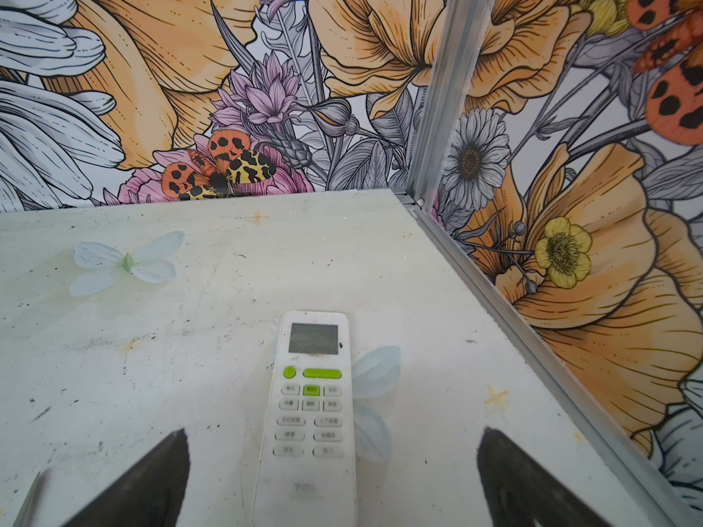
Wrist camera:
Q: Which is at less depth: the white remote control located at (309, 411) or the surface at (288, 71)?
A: white remote control located at (309, 411)
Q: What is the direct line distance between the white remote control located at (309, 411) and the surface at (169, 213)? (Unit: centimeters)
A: 29.5
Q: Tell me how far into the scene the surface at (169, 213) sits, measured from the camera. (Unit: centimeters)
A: 35.1
